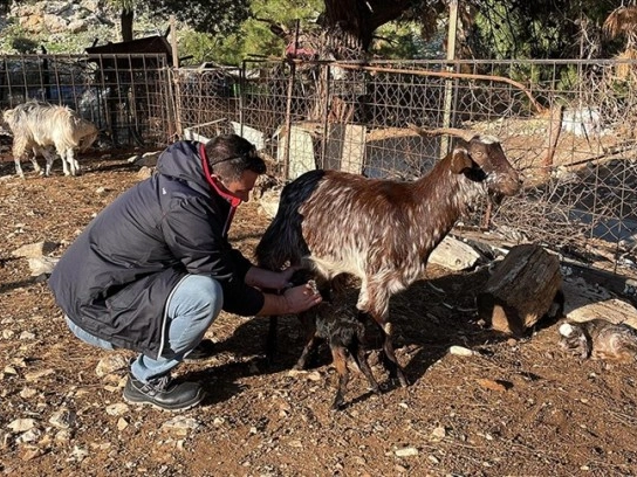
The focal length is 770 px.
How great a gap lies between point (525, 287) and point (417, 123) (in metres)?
4.32

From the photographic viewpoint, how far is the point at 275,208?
24.1 feet

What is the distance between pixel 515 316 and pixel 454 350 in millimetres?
624

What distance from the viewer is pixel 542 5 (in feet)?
35.4

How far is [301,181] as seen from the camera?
13.9 feet

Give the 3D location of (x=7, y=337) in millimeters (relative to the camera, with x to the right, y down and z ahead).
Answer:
(-1707, 544, 4299)

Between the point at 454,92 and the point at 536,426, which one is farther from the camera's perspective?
the point at 454,92

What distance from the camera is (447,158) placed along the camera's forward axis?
401 cm

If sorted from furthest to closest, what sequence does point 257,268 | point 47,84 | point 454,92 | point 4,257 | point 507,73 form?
point 47,84
point 507,73
point 454,92
point 4,257
point 257,268

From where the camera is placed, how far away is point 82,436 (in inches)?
129

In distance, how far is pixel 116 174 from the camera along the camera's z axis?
9.87m

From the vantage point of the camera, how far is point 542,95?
263 inches

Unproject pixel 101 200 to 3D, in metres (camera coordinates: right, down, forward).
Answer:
(-2.31, -0.41, 8.27)

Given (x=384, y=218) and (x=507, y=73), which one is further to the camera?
(x=507, y=73)

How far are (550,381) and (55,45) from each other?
40.1 meters

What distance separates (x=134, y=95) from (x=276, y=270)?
8.30m

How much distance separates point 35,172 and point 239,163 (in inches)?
300

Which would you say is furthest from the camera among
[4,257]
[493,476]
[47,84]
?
[47,84]

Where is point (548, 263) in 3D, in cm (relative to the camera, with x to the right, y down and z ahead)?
(148, 16, 487)

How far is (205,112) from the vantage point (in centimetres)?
1049

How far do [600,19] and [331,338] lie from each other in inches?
253

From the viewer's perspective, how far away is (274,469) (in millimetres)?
3046

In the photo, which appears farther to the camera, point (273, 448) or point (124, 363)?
point (124, 363)
